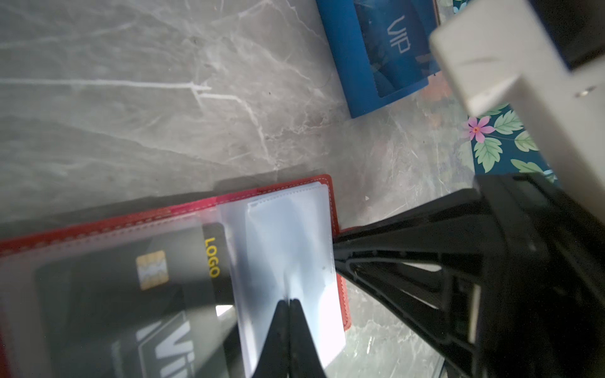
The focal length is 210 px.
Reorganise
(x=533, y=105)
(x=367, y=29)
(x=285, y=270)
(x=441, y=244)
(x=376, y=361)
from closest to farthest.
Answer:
(x=533, y=105) < (x=441, y=244) < (x=285, y=270) < (x=367, y=29) < (x=376, y=361)

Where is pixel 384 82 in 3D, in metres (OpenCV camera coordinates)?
(0.071, -0.077, 0.160)

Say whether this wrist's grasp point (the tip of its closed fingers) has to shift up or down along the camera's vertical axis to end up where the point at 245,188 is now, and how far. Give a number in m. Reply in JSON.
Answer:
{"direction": "up", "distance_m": 0.052}

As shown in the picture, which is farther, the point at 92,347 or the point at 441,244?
the point at 441,244

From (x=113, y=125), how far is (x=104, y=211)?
30 millimetres

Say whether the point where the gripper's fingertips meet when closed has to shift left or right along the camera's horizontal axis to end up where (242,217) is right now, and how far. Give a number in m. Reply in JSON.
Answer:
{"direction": "left", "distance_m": 0.023}

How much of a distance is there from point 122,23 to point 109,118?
1.42 inches

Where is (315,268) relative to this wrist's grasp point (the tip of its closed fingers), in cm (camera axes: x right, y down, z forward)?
(1.4, -0.8, 2.9)

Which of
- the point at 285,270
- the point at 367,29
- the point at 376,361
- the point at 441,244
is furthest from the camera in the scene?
the point at 376,361

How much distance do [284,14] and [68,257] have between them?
15.7 cm

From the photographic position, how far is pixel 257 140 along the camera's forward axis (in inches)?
4.59

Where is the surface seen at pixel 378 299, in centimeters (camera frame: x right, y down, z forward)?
(5.0, 5.9, 12.1)

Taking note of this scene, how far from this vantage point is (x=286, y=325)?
7.6 cm

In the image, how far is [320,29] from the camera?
0.16m

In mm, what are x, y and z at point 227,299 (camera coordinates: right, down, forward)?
(-27, 44, 91)

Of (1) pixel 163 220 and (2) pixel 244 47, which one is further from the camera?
(2) pixel 244 47

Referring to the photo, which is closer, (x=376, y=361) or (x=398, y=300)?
(x=398, y=300)

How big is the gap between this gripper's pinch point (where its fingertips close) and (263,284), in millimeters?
18

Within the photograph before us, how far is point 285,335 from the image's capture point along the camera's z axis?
72 mm

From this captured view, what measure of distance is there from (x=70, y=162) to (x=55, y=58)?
0.107ft

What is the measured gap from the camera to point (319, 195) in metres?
0.13

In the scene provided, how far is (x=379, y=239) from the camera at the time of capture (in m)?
0.11

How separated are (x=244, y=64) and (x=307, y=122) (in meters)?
0.05

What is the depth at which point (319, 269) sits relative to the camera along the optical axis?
12.5cm

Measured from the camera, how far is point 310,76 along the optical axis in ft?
0.48

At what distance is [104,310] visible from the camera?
67 mm

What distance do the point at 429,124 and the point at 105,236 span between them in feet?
1.17
